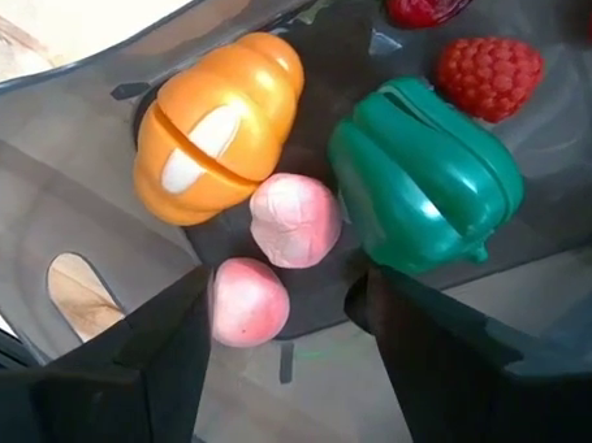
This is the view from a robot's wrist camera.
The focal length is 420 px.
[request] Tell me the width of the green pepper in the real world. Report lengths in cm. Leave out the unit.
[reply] 5.1
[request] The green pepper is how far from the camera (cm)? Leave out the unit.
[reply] 10.8
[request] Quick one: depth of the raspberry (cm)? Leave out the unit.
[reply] 11.6
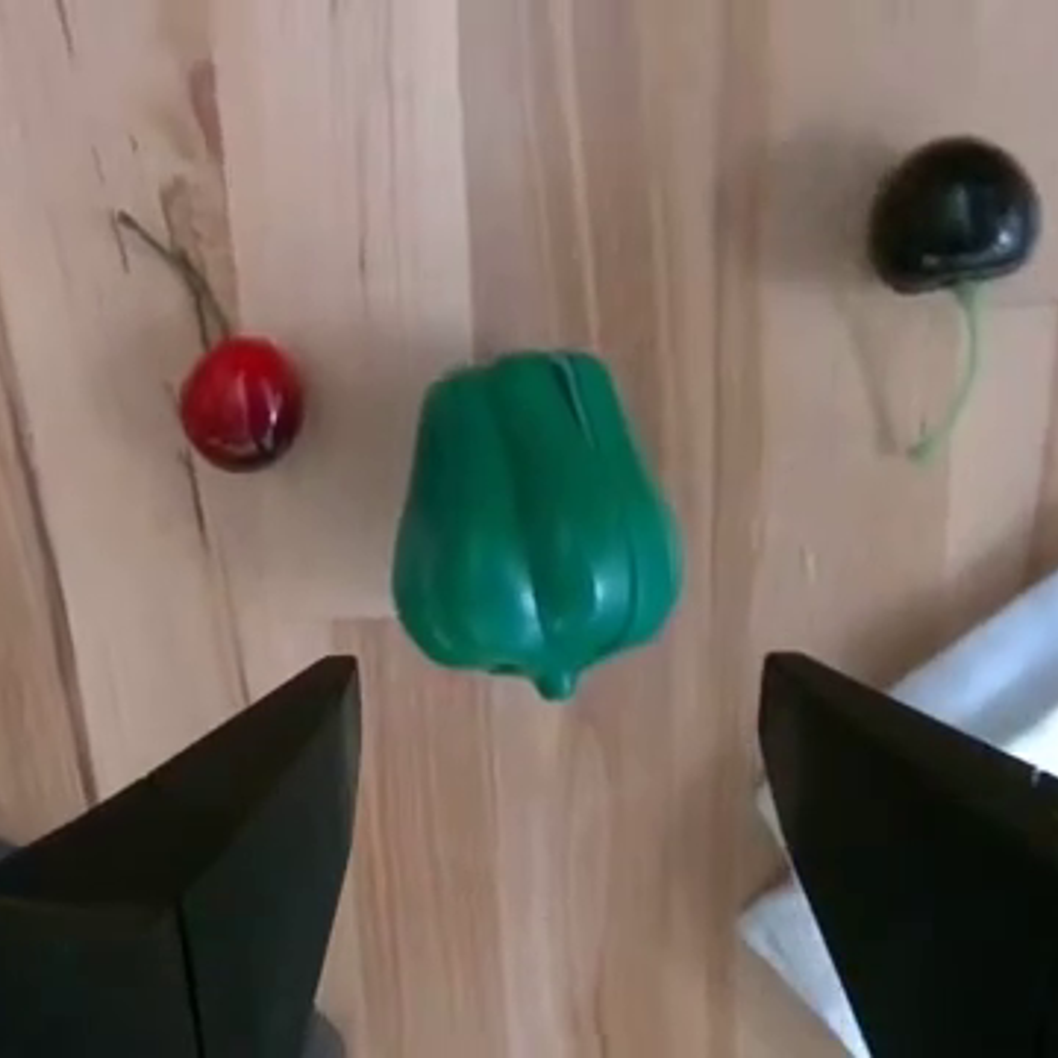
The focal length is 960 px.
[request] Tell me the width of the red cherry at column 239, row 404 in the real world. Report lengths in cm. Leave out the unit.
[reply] 2.2
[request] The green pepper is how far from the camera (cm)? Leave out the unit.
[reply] 14.3
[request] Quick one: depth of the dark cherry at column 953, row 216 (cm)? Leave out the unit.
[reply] 15.0
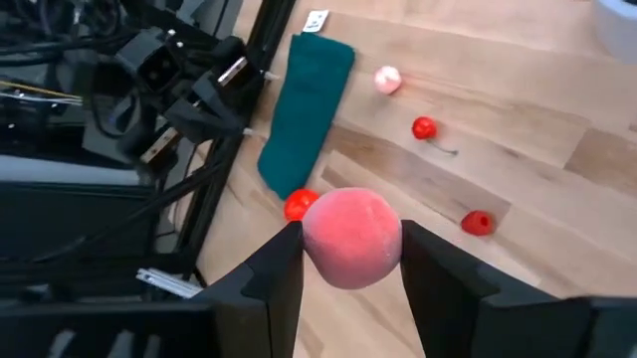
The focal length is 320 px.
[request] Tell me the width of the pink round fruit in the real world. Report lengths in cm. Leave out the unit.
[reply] 3.0
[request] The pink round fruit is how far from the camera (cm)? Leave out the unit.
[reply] 9.3
